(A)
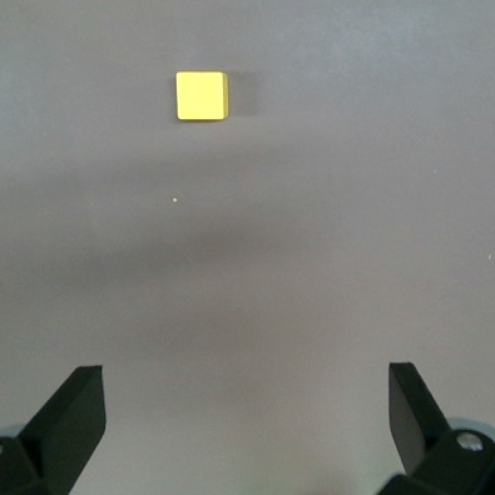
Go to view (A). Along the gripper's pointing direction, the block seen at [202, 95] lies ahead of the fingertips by 36 cm.
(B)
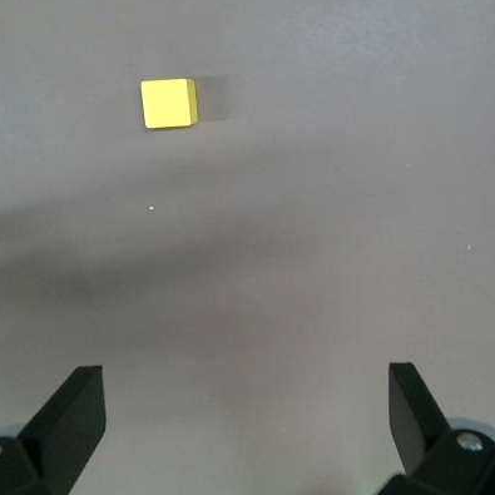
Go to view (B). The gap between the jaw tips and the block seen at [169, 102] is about 40 cm.
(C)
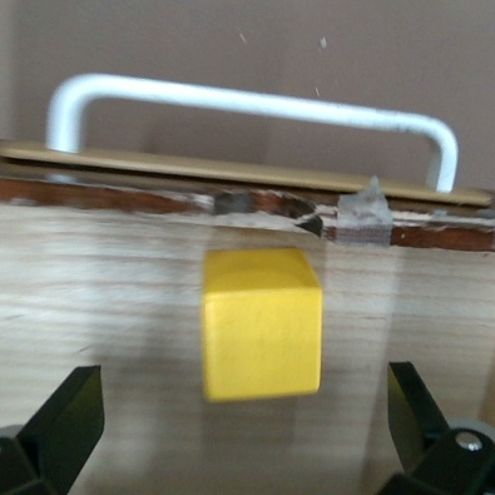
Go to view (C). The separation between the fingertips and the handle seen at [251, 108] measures 10 cm.
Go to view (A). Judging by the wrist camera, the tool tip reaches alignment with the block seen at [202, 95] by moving up.
